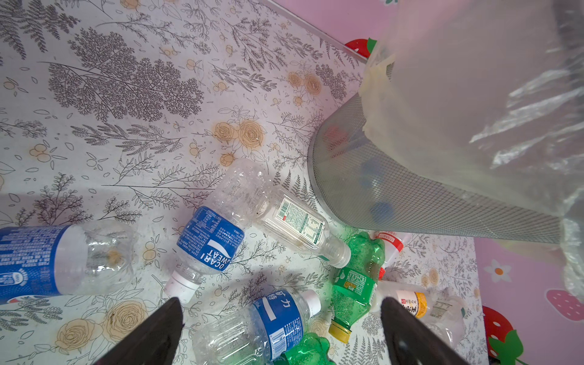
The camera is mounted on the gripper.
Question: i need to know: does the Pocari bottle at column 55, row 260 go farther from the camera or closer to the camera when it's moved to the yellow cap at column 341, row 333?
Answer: farther

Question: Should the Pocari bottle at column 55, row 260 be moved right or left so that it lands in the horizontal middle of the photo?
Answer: right

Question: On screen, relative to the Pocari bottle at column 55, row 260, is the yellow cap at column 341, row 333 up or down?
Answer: down

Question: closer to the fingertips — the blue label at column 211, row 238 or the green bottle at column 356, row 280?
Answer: the blue label

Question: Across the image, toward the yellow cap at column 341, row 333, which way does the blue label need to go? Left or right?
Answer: right

